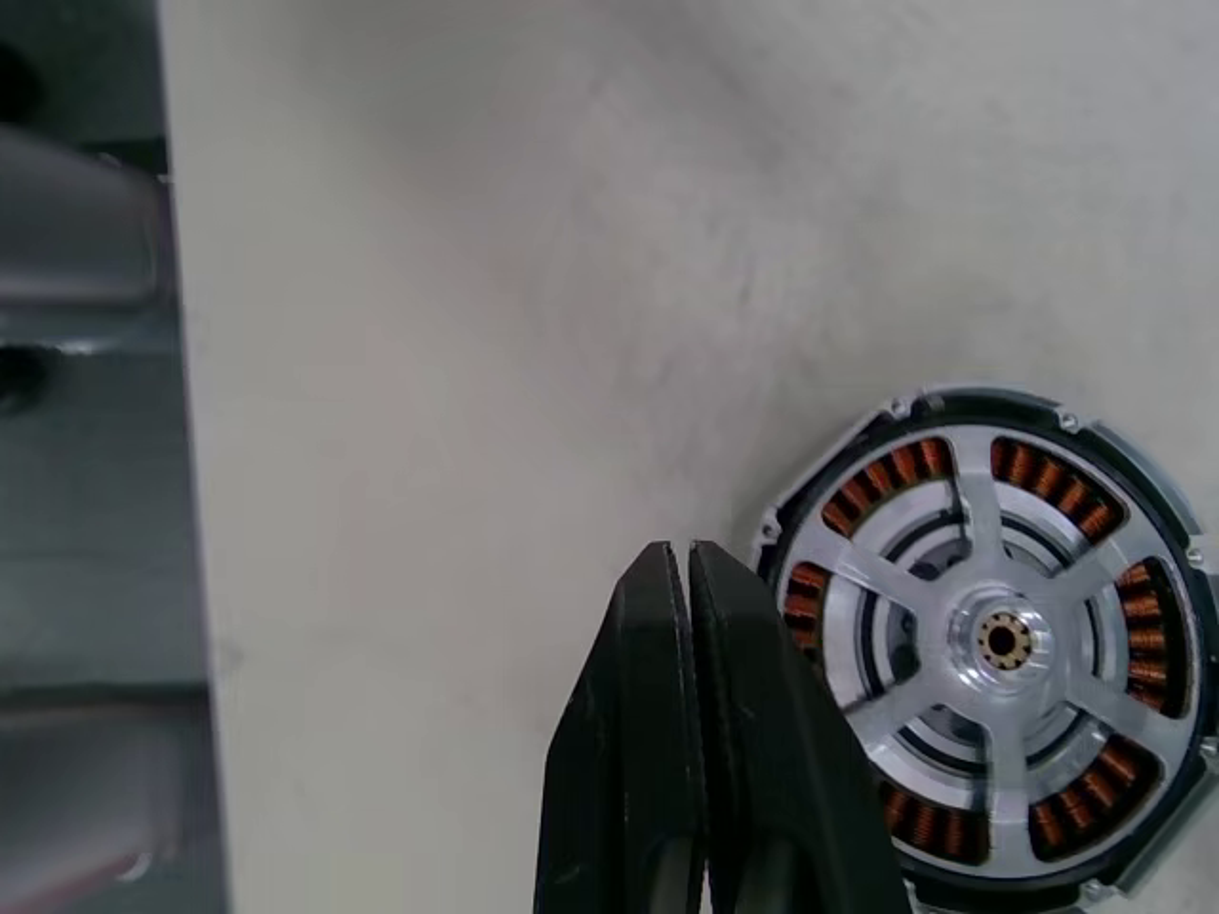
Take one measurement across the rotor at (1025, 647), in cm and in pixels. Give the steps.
Real size ≈ 7.9 cm
Endpoints: (905, 401), (1129, 857)
Apparent size = sqrt((1129 - 905)^2 + (857 - 401)^2) = 508 px
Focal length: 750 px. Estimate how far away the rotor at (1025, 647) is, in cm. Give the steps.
Depth = focal length * real size / apparent size = 750 * 7.9 / 508 = 11.7 cm
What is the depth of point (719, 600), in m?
0.080
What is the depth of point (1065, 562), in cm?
12.8
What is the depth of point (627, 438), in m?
0.160
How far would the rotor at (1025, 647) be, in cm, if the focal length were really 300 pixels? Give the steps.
Depth = focal length * real size / apparent size = 300 * 7.9 / 508 = 4.7 cm
